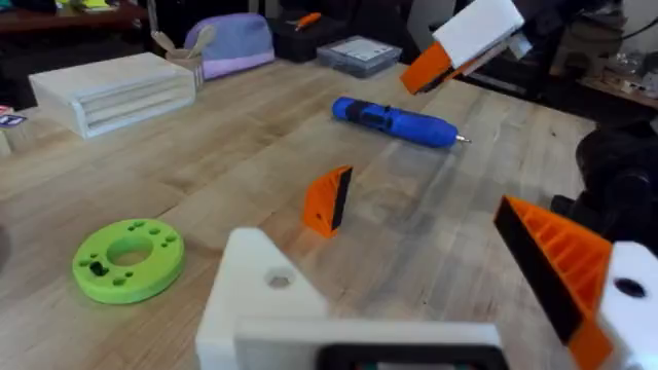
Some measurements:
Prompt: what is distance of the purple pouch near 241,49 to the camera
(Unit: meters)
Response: 0.745 meters

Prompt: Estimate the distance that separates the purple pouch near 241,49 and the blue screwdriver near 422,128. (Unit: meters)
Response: 0.400 meters

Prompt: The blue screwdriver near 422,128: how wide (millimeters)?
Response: 43 millimeters

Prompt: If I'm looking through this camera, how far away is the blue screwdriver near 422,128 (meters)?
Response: 0.587 meters

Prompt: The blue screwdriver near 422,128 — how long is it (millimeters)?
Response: 239 millimeters

